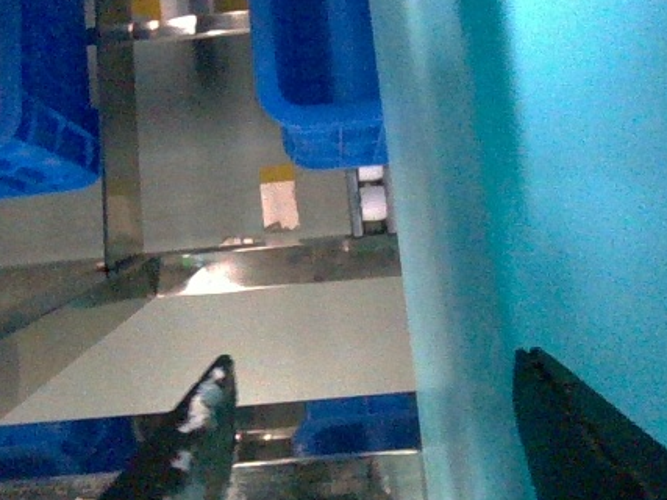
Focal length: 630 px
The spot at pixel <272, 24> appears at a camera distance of 40 centimeters.
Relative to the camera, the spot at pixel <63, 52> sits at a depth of 47 centimeters.
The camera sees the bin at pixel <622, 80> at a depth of 16 centimeters.
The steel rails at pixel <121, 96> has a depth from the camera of 56 centimeters.
